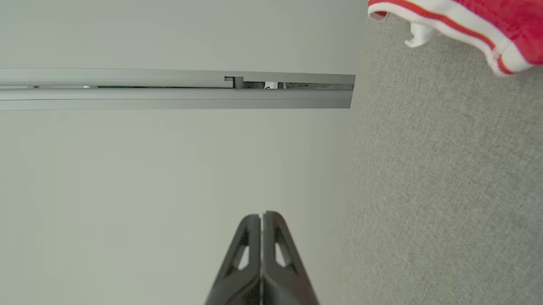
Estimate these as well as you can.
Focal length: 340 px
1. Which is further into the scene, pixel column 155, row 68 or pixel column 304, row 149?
pixel column 304, row 149
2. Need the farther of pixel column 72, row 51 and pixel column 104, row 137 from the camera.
pixel column 104, row 137
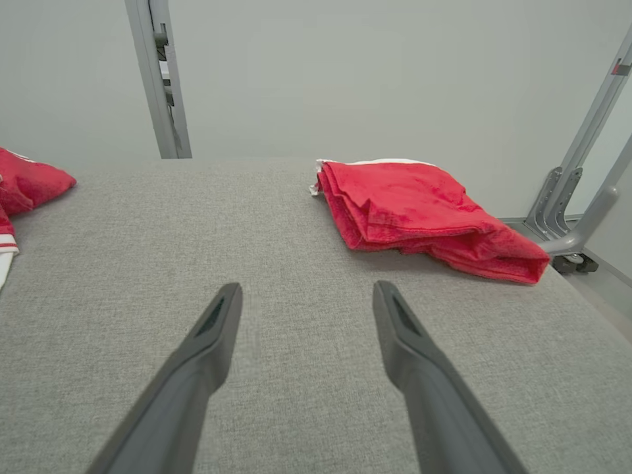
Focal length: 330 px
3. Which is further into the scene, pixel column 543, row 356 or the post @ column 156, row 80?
post @ column 156, row 80
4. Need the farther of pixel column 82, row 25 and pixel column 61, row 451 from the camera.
pixel column 82, row 25
